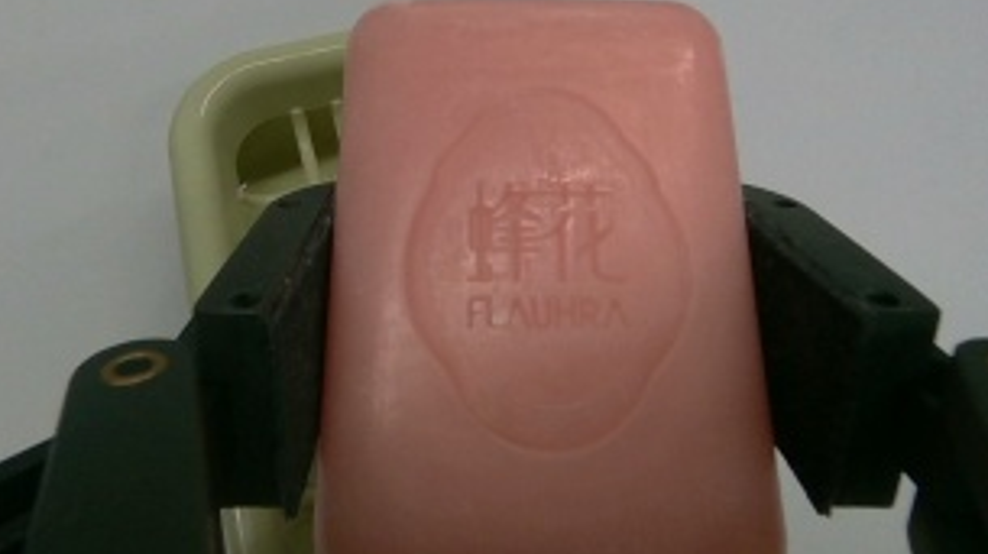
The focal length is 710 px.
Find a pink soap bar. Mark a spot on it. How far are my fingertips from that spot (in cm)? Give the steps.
Where the fingertips would meet: pixel (513, 241), depth ≈ 11.4 cm
Pink soap bar: pixel (545, 438), depth ≈ 7.4 cm
Ahead = object depth - fingertip depth = 7.4 - 11.4 = -4.0 cm
Right of the fingertips ≈ 0.0 cm
Down from the fingertips ≈ 1.8 cm
Straight-line distance = √(ahead² + right² + down²) = √((-4.0)² + 0.0² + 1.8²) = 4.4 cm
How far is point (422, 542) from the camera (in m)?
0.071
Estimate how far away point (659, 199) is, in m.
0.082
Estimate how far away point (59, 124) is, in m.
0.169
